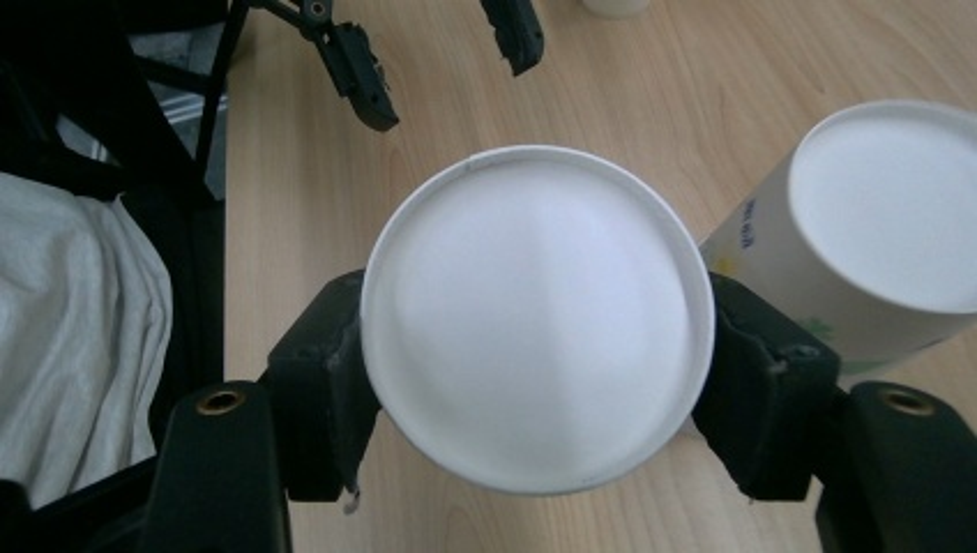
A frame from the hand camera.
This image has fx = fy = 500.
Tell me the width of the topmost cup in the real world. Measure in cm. 5.4
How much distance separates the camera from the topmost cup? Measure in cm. 8.0
